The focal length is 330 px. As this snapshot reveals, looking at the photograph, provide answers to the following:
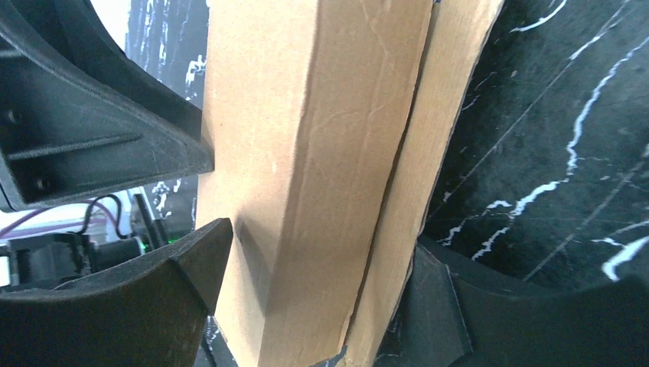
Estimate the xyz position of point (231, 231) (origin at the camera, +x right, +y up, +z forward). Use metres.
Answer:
(-0.043, -0.020, 0.151)

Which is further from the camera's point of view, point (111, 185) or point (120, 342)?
point (111, 185)

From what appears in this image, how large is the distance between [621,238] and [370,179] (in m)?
0.077

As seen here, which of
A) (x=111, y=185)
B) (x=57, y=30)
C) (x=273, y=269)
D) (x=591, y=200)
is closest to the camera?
(x=591, y=200)

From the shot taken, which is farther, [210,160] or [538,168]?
[210,160]

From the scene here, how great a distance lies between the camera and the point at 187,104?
218 mm

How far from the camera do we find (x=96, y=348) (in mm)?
62

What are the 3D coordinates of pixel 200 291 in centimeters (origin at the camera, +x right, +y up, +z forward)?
(-4.2, -3.6, 11.3)

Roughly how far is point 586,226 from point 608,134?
1.11 inches

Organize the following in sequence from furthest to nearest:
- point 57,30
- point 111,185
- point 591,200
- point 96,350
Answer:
point 57,30 > point 111,185 > point 591,200 > point 96,350

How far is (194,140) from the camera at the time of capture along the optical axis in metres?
0.162

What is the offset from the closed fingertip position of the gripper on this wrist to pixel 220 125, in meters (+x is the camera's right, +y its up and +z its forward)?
(-0.042, 0.047, 0.009)

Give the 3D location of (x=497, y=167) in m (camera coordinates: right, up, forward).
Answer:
(0.062, 0.007, 0.119)

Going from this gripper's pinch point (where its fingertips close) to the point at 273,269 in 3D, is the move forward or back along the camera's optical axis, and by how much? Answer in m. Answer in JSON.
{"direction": "back", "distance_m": 0.025}

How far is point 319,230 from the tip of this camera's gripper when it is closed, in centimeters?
2.6

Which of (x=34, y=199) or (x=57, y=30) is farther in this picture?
(x=57, y=30)

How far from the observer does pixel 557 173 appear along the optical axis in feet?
0.347

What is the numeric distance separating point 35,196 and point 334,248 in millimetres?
133

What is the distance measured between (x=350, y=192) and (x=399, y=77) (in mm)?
43

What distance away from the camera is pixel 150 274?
0.271 ft

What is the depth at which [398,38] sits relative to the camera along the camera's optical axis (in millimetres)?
107

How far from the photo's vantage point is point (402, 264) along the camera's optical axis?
0.121m

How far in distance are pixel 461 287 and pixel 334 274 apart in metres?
0.067

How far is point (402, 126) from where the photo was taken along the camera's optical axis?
120mm

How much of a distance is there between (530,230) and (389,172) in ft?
0.171

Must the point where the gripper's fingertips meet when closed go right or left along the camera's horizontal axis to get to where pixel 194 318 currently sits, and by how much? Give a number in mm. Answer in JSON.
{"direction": "left", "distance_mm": 35}

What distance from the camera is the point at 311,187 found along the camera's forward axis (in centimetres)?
11.6
